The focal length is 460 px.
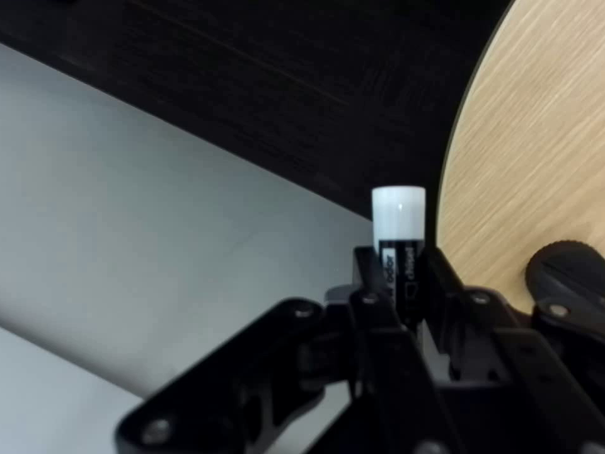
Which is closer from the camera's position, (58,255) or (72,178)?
(58,255)

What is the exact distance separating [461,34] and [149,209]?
0.788 metres

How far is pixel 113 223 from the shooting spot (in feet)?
2.150

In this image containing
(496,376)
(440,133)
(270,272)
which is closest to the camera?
(496,376)

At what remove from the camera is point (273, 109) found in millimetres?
1171

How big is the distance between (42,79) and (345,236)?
76.7cm

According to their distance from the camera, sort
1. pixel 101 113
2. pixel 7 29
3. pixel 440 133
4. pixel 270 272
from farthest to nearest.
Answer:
pixel 7 29 → pixel 440 133 → pixel 101 113 → pixel 270 272

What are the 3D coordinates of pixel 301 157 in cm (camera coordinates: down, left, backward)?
(-17.9, 0.2, -119.7)

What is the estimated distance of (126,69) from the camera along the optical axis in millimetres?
1210

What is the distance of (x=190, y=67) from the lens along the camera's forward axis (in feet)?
3.860

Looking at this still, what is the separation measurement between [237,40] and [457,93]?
54.5 centimetres

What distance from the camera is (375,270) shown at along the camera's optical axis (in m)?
0.147

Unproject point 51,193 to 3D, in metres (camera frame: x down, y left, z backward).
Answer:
(-0.047, 0.354, -0.659)

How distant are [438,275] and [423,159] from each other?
3.433 feet

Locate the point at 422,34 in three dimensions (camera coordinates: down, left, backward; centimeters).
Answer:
(-44.1, -27.5, -105.4)

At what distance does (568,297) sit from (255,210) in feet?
2.055

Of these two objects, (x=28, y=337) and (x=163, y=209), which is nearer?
(x=28, y=337)

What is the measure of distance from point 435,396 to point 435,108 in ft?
3.625

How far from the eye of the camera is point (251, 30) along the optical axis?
1.122 metres

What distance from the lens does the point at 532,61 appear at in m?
0.371

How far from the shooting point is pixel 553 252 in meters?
0.398

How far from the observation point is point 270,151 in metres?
1.206

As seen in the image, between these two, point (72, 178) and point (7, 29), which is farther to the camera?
point (7, 29)
